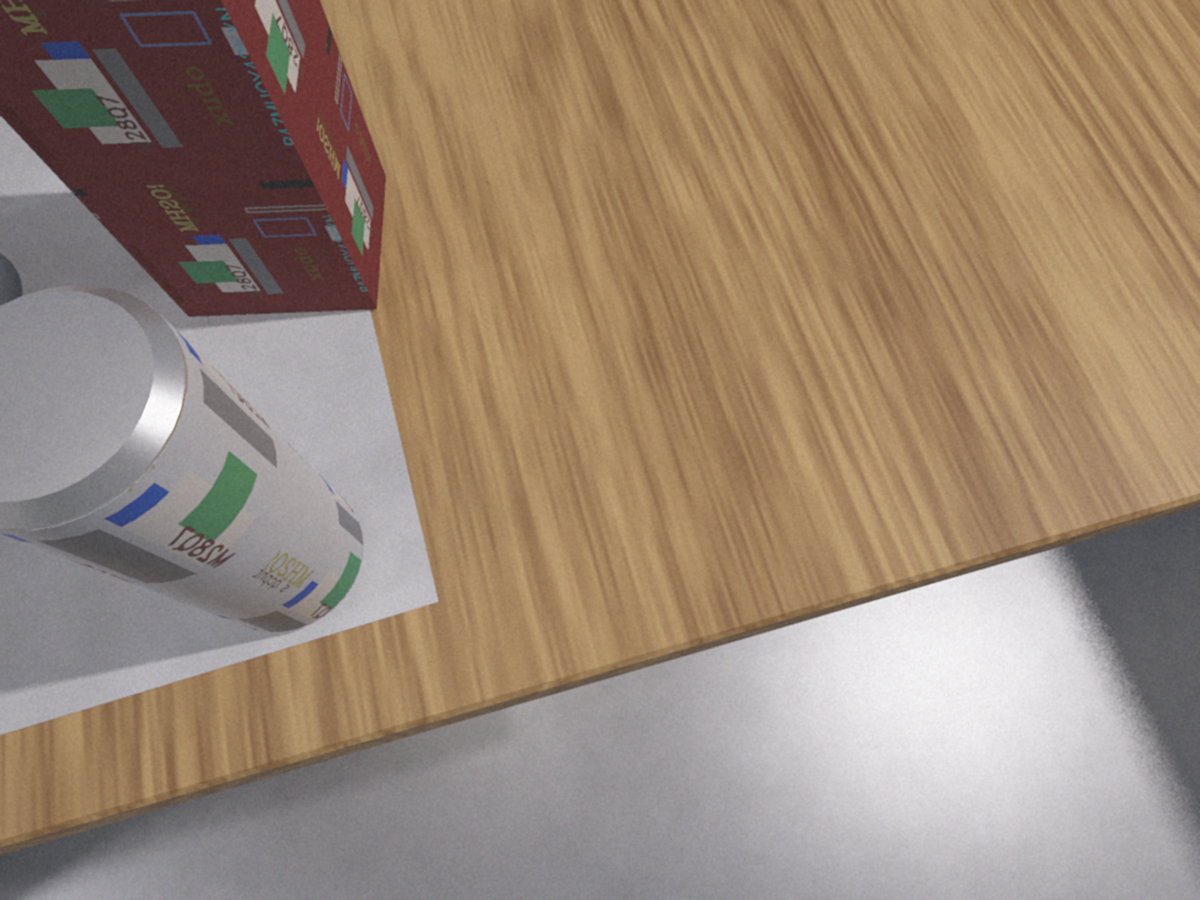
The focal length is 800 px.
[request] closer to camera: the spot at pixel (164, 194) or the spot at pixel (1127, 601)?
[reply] spot at pixel (164, 194)
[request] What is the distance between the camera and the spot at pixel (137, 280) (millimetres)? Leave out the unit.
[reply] 320
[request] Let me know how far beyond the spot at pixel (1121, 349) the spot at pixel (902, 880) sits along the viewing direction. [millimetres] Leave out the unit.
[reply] 599
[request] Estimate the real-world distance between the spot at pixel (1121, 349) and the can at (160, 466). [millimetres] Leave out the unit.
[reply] 327
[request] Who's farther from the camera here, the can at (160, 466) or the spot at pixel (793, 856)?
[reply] spot at pixel (793, 856)
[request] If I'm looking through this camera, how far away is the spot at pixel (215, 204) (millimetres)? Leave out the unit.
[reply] 253
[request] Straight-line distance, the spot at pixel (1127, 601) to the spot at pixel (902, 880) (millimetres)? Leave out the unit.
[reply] 458
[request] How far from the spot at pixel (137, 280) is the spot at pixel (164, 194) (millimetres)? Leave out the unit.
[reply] 90
